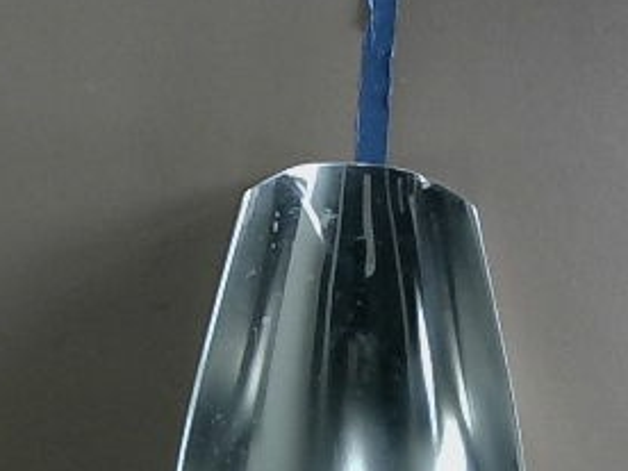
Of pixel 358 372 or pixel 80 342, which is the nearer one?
pixel 358 372

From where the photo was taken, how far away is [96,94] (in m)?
0.336

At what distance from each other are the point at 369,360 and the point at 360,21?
108 millimetres

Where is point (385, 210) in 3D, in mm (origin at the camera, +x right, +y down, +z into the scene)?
(22, -8, 321)

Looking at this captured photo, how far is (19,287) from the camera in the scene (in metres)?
0.336

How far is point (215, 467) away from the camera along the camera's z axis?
11.91 inches

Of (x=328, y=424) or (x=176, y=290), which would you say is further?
(x=176, y=290)

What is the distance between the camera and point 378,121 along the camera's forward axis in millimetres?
334

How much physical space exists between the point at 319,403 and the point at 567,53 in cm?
13.6

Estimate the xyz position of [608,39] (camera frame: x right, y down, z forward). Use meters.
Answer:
(0.095, -0.063, 0.332)

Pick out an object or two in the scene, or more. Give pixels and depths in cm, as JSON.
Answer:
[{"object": "empty metal scoop", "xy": [351, 458], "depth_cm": 30.8}]

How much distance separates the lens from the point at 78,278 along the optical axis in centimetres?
33.6

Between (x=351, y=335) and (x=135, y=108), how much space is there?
100mm

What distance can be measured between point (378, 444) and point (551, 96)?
0.402 ft

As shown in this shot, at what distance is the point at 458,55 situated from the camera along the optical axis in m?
0.333

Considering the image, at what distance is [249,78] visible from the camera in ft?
1.099

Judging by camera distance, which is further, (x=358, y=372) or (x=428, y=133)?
(x=428, y=133)

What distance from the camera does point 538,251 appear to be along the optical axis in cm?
33.3
